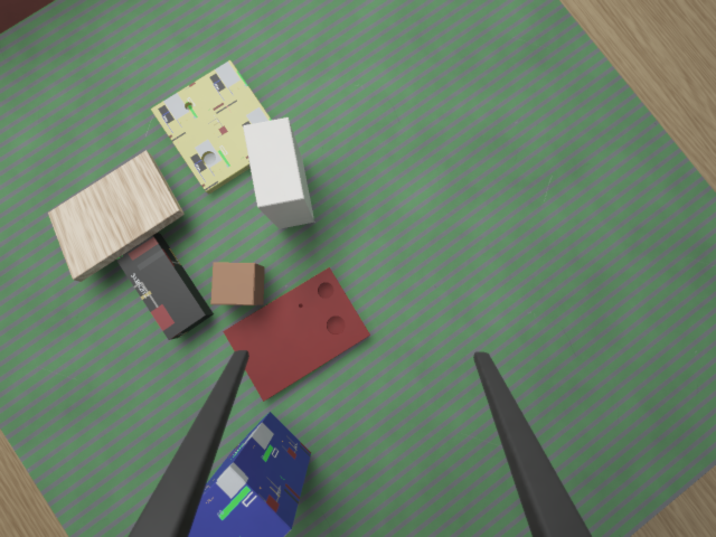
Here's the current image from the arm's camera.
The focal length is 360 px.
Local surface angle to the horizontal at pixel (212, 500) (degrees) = 0°
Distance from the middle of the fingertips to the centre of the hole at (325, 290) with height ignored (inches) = 1.8 inches
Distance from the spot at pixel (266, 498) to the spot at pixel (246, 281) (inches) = 6.9 inches
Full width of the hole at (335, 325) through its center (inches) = 0.7 inches
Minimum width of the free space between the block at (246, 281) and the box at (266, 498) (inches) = 4.2 inches
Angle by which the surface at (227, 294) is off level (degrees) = 0°
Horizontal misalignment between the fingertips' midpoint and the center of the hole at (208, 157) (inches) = 9.0 inches
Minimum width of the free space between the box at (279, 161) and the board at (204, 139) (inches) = 0.3 inches
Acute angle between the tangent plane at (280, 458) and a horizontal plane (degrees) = 90°
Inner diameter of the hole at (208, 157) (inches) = 0.6 inches
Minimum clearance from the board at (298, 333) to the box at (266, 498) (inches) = 0.5 inches
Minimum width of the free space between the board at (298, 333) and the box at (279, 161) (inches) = 2.0 inches
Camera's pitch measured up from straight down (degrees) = 5°
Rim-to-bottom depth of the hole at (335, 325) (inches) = 0.2 inches
